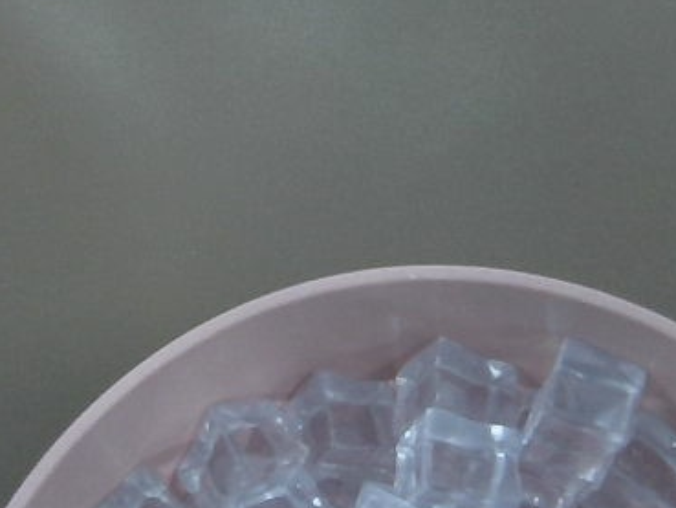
**Find the depth of point 301,384.**
around 0.22 m

**Find the depth of point 209,422.**
around 0.21 m

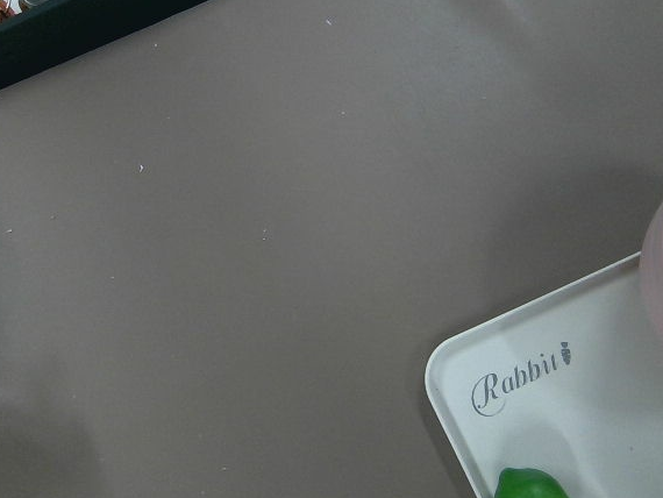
**Find the depth of point 205,470.**
around 0.39 m

**Find the depth of point 641,367.**
around 0.41 m

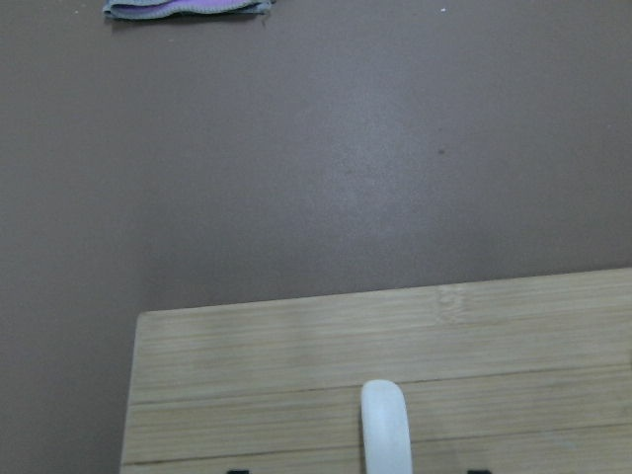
**Find the depth of point 216,101.**
around 0.29 m

**Find the depth of point 524,331.**
around 0.20 m

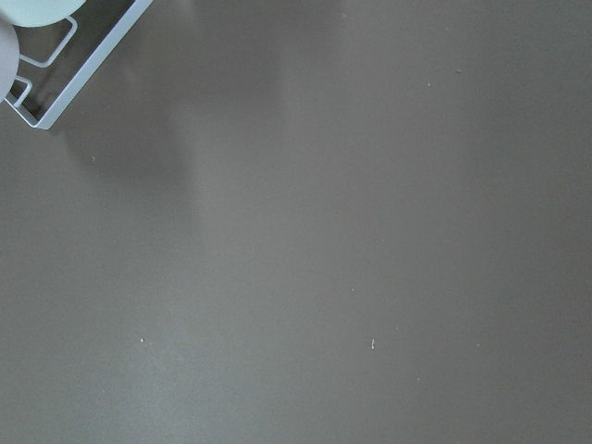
**Find the depth of point 494,352.**
around 0.31 m

**Find the depth of point 381,292.**
around 0.32 m

